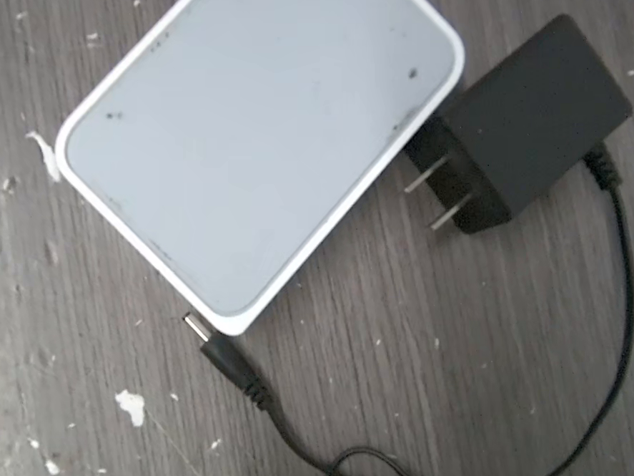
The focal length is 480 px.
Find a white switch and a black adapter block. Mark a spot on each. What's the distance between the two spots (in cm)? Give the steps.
White switch: at (257, 101), depth ≈ 13.2 cm
Black adapter block: at (532, 122), depth ≈ 13.4 cm
Gap in the image plane ≈ 7.7 cm
Depth gap = 13.4 - 13.2 = 0.2 cm
Distance = √(gap in the image plane² + depth gap²) = √(7.7² + 0.2²) = 7.7 cm
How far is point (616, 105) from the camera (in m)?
0.137
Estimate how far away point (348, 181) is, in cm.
13.3
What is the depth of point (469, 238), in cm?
15.8
